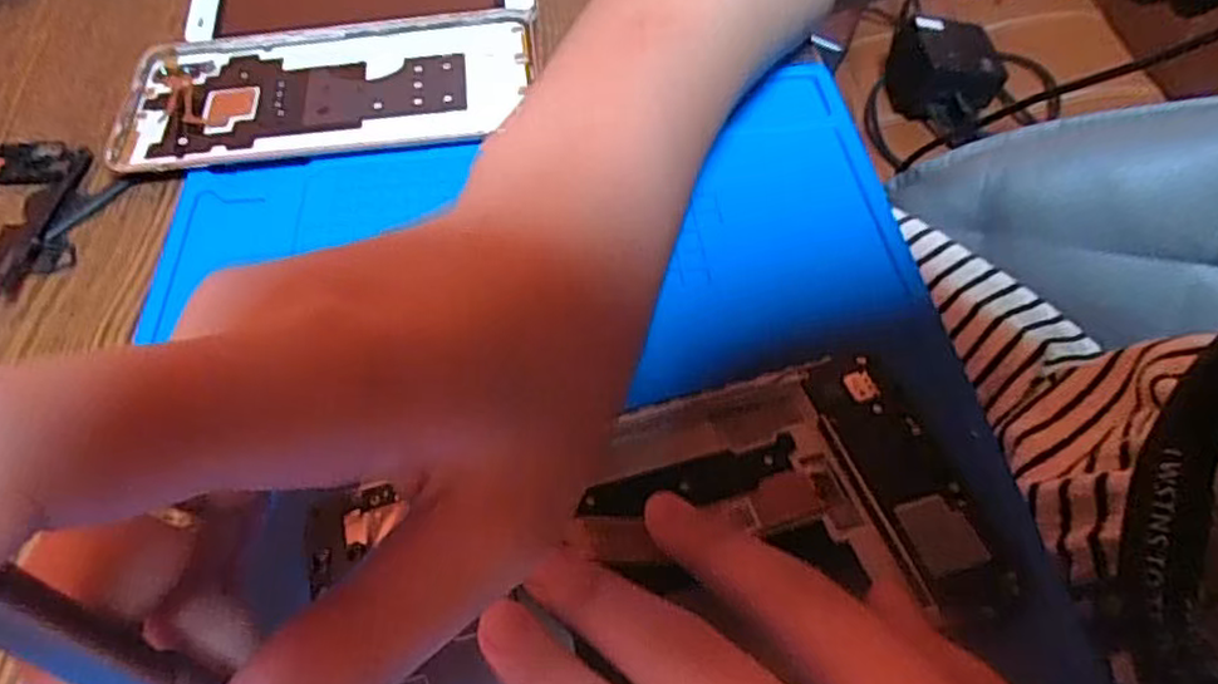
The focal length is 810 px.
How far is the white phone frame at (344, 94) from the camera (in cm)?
30.5
